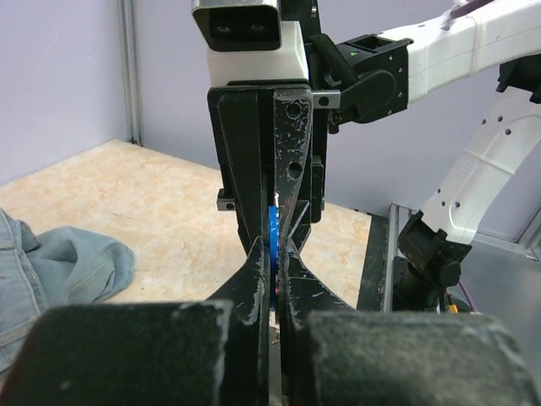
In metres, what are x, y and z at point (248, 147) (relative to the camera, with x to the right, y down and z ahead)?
(-0.014, -0.031, 0.185)

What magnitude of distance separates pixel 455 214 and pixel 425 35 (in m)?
0.238

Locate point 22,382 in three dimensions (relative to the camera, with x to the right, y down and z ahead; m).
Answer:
(-0.024, 0.017, 0.031)

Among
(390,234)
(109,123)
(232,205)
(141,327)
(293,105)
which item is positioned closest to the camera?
(141,327)

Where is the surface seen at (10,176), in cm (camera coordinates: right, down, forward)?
(-53.1, -5.5, 65.5)

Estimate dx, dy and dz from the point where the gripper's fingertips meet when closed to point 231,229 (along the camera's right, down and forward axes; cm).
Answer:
(-8.4, 3.1, 48.2)

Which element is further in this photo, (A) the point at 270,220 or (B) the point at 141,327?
(A) the point at 270,220

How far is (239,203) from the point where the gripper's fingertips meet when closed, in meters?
0.052

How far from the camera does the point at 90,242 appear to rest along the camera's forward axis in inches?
19.79

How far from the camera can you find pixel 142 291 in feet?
1.565

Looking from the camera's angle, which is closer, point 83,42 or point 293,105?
point 293,105

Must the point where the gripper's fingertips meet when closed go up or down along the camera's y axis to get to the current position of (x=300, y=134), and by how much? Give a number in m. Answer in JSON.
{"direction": "up", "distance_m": 0.057}

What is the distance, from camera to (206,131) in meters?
0.877

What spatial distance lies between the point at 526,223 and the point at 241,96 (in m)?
0.791

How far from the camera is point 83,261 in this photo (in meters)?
0.423

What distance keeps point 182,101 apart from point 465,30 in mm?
716

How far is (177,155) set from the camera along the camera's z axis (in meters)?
0.943

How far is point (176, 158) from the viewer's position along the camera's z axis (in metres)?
0.848

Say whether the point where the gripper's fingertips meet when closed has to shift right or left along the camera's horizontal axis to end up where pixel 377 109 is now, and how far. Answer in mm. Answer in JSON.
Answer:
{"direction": "right", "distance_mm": 83}

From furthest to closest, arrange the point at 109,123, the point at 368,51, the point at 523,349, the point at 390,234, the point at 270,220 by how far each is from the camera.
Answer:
the point at 109,123
the point at 390,234
the point at 523,349
the point at 368,51
the point at 270,220

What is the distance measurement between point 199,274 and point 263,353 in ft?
1.598

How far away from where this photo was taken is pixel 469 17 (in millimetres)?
284

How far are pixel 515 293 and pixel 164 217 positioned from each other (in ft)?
2.163

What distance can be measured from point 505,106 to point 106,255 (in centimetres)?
56.0

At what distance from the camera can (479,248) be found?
2.288ft

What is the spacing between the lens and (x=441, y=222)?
434 millimetres
